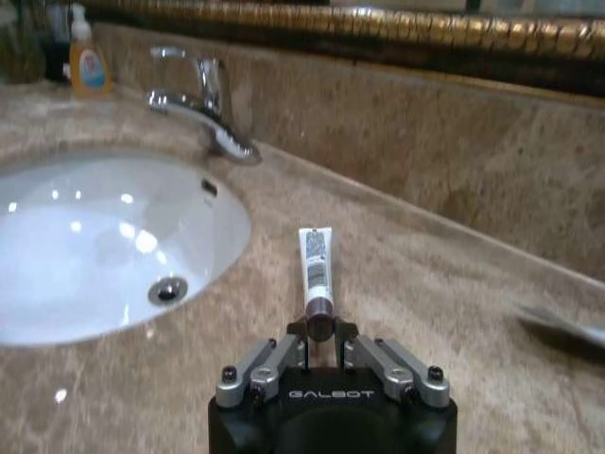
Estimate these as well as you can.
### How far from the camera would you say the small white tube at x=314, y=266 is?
243 mm.

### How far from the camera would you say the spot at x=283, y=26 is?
490 mm.

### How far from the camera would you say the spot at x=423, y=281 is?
302 mm.

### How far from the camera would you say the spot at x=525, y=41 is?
300 mm.

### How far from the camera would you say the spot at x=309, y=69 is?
482 mm.

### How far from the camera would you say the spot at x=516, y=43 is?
305 mm.

